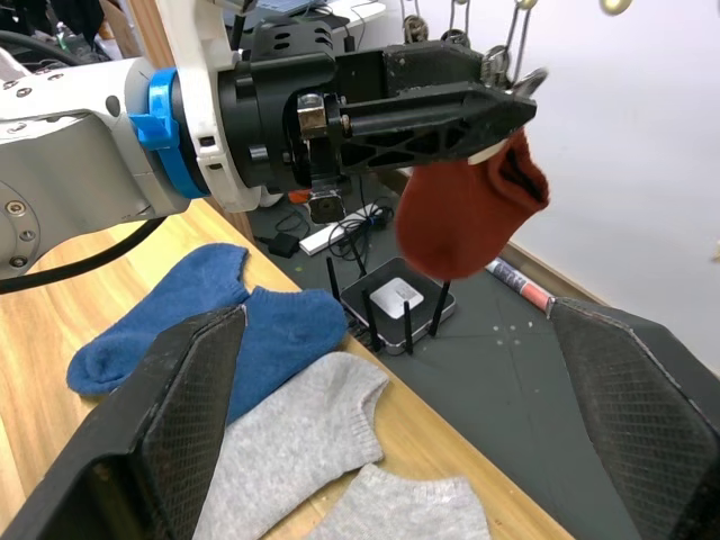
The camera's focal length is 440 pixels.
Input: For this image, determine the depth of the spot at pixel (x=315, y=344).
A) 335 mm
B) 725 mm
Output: A) 335 mm
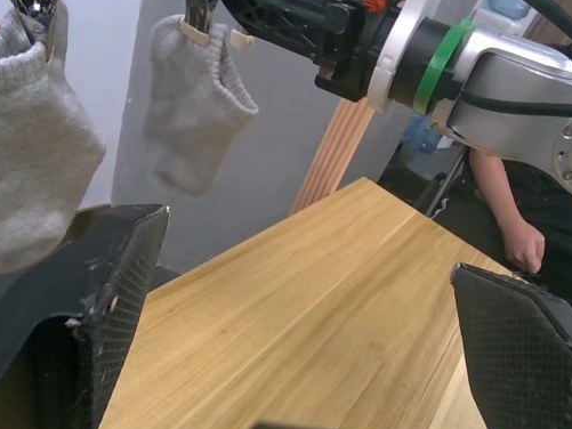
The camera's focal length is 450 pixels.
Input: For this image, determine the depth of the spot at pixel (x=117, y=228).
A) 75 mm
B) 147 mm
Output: A) 75 mm
